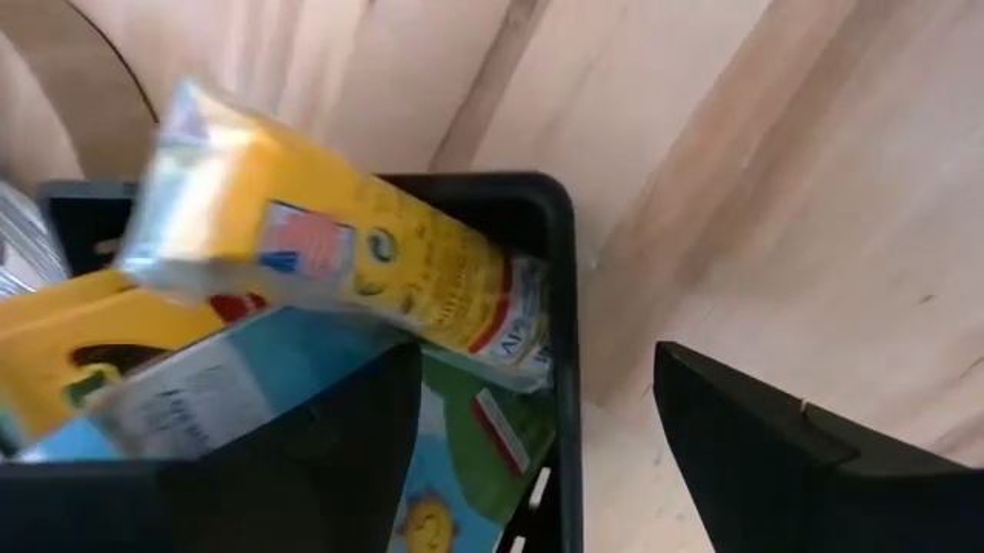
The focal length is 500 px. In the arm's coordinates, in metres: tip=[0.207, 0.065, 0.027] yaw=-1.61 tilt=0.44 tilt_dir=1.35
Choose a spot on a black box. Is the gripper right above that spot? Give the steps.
Black box: pixel (561, 292)
Going straight down, the gripper lands at: (547, 361)
Offset right in the image: about 0.008 m
Offset up in the image: about 0.022 m
Image right, in the arm's axes = (cos(yaw), sin(yaw)) = (cos(-1.61), sin(-1.61)) = (-0.039, -0.999)
Image up, in the arm's axes = (-sin(yaw), cos(yaw)) = (0.999, -0.039)
Move = offset right * image right + offset up * image up = 0.008 * (-0.039, -0.999) + 0.022 * (0.999, -0.039) = (0.022, -0.009) m
Target = tip + move = (0.207, 0.065) + (0.022, -0.009) = (0.229, 0.056) m
Distance to move = sqrt(0.022^2 + (-0.009)^2) = 0.024 m
Lined up (within 0.02 m)? 0.024 >= 0.02, so no
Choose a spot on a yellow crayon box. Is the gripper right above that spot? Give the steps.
Yellow crayon box: pixel (339, 245)
Going straight down, the gripper lands at: (547, 361)
Offset right in the image: about -0.016 m
Offset up in the image: about 0.034 m
Image right, in the arm's axes = (cos(yaw), sin(yaw)) = (cos(-1.61), sin(-1.61)) = (-0.039, -0.999)
Image up, in the arm's axes = (-sin(yaw), cos(yaw)) = (0.999, -0.039)
Move = offset right * image right + offset up * image up = -0.016 * (-0.039, -0.999) + 0.034 * (0.999, -0.039) = (0.035, 0.015) m
Target = tip + move = (0.207, 0.065) + (0.035, 0.015) = (0.242, 0.080) m
Distance to move = sqrt(0.035^2 + 0.015^2) = 0.038 m
Lined up (within 0.02 m)? 0.038 >= 0.02, so no
